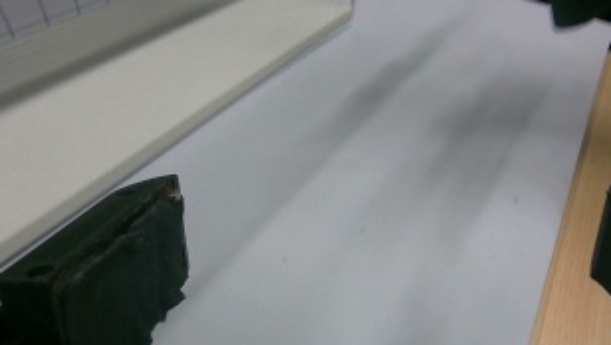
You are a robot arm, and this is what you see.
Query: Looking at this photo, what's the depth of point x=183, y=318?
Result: The distance between the lens and point x=183, y=318 is 0.187 m.
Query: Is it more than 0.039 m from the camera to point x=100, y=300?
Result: yes
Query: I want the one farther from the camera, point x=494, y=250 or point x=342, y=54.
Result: Of point x=494, y=250 and point x=342, y=54, the one farther from the camera is point x=342, y=54.
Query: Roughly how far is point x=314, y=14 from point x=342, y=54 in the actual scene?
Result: Straight-line distance, point x=314, y=14 to point x=342, y=54: 0.049 m.
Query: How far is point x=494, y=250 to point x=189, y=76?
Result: As the crow flies, point x=494, y=250 to point x=189, y=76 is 0.219 m.
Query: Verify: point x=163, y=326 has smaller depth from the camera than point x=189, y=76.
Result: yes
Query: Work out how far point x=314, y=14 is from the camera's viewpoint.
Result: The depth at point x=314, y=14 is 0.369 m.
